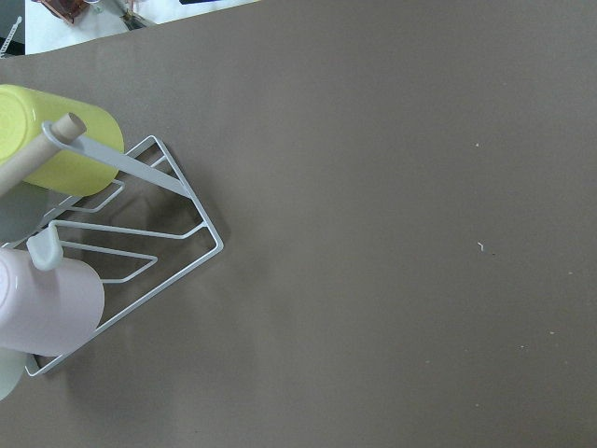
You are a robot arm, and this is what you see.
<question>Which is farther away in this picture, the spot at pixel (x=346, y=195) or the spot at pixel (x=34, y=176)?</question>
<answer>The spot at pixel (x=346, y=195)</answer>
<question>The spot at pixel (x=185, y=396) is less than 7 inches from camera, true?</question>
<answer>No</answer>
<question>I'd like the distance from the camera to the spot at pixel (x=303, y=326).</question>
<answer>15.0 inches</answer>
<question>The spot at pixel (x=334, y=106) — depth?</question>
<answer>15.7 inches</answer>
